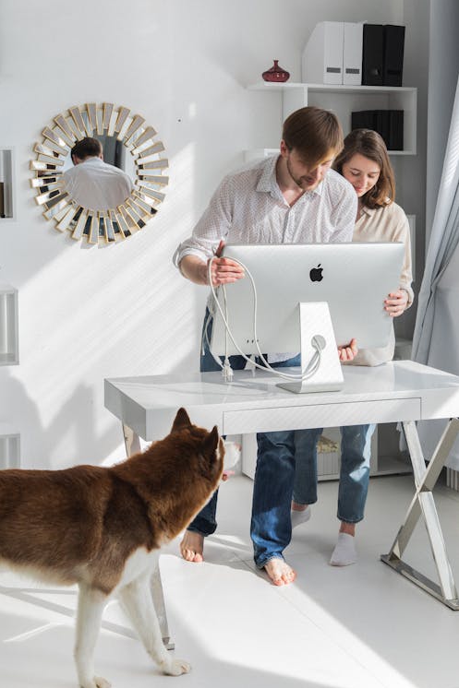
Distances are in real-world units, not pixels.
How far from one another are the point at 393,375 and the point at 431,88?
5.37ft

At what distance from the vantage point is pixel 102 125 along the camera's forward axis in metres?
3.77

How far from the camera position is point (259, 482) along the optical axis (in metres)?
3.02

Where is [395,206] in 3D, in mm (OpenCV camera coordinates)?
(577, -479, 3168)

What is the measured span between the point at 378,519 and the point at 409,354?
0.86m

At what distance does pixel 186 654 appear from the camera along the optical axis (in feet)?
7.98

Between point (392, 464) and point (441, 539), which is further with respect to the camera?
point (392, 464)

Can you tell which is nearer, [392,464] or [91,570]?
[91,570]

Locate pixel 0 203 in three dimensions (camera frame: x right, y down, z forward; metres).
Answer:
(-0.91, -0.56, 3.62)

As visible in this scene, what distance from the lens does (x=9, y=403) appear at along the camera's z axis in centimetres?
380

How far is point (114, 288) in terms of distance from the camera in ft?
12.7

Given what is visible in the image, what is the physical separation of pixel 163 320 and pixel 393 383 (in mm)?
1563

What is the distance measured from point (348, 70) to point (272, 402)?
2044 mm

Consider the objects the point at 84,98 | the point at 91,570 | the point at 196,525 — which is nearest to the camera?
the point at 91,570

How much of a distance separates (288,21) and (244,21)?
0.21 meters

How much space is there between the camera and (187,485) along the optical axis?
6.80 ft

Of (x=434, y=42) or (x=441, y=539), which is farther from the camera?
(x=434, y=42)

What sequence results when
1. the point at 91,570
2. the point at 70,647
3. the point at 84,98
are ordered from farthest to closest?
1. the point at 84,98
2. the point at 70,647
3. the point at 91,570

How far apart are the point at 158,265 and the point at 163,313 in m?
0.21

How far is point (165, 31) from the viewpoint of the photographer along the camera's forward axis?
3.82 meters

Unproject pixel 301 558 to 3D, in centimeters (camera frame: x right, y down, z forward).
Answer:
(25, 74, 313)

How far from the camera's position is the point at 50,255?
3783 millimetres

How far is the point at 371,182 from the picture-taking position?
3.09m
